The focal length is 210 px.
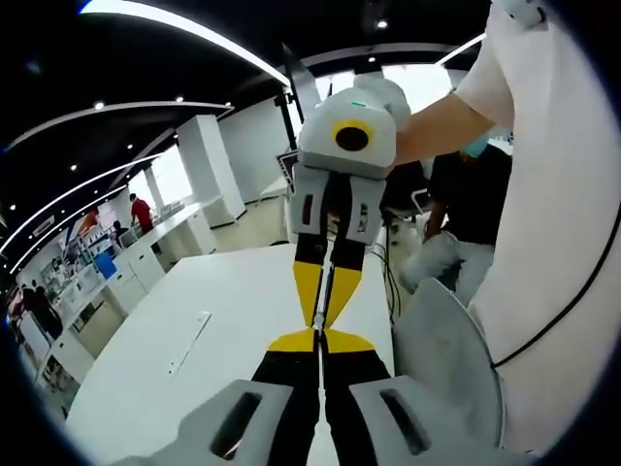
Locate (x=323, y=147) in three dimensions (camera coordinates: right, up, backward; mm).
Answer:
(5, 63, -142)

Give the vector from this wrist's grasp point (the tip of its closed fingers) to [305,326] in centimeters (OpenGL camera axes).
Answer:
(-2.7, -19.4, -37.1)

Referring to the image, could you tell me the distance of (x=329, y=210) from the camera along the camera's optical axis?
185 mm

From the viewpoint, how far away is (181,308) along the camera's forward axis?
2.200 ft

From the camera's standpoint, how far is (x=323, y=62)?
2.790 m

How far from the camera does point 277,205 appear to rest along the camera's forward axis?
4457mm

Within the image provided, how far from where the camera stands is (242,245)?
9.971 ft

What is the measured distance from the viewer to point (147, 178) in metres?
4.588

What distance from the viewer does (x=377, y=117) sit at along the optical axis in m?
0.121

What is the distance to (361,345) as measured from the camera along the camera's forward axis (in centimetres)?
8.4

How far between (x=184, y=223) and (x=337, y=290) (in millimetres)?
3365

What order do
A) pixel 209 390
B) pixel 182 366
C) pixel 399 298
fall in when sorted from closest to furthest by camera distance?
1. pixel 209 390
2. pixel 182 366
3. pixel 399 298

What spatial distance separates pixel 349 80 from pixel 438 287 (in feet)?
15.414

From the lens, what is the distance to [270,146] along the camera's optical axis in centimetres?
447.8

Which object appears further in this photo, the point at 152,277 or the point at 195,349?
the point at 152,277

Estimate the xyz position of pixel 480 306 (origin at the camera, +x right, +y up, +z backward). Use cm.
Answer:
(27.7, -12.4, -24.6)

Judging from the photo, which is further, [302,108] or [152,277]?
[152,277]

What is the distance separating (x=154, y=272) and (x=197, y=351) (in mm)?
2351

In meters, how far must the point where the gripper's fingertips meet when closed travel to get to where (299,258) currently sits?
0.040

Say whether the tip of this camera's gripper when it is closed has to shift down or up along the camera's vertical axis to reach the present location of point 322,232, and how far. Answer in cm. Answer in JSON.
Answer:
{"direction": "up", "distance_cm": 5.1}

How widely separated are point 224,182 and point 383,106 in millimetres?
4649

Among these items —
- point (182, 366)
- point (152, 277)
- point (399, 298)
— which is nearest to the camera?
point (182, 366)

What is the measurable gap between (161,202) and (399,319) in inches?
263.32

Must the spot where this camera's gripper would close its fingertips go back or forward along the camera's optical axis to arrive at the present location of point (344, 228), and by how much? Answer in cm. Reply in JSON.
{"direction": "forward", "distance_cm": 3.7}

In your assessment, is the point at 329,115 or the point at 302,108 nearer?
the point at 329,115

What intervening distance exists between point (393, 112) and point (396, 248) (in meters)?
1.939

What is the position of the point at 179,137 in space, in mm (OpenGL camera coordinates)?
(-3140, 2180, -3529)
